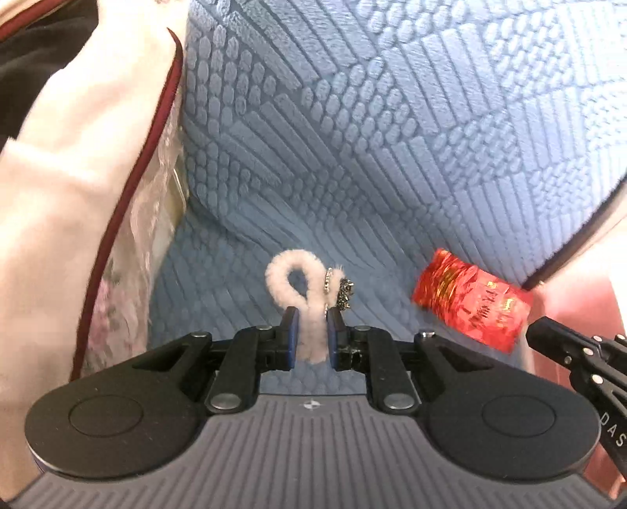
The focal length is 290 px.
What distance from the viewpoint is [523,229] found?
20.7cm

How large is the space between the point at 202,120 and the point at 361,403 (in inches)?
6.82

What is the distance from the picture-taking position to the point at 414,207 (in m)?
0.216

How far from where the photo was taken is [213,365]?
8.7 centimetres

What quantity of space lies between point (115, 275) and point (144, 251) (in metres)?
0.038

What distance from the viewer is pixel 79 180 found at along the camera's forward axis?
9.8 cm

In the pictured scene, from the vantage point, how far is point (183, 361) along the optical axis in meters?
0.074

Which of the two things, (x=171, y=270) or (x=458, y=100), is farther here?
(x=171, y=270)

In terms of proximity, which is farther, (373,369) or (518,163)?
(518,163)

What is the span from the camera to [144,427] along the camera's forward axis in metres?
0.045

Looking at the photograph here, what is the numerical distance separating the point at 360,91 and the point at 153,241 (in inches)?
7.04

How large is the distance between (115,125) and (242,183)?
101 millimetres

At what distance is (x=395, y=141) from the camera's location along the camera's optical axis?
17.5 cm

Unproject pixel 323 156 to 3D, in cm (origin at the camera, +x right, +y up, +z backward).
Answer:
(0.7, 5.9, -18.8)

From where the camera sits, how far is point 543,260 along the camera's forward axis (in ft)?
0.735

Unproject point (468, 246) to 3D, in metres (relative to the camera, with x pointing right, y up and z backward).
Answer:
(0.139, -0.001, -0.236)

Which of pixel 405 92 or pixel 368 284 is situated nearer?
pixel 405 92

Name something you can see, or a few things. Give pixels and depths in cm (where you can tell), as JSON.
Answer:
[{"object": "red shiny packet", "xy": [472, 300]}, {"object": "big blue bumpy cushion", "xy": [392, 137], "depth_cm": 17.3}, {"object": "small sparkly charm", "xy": [342, 295]}]
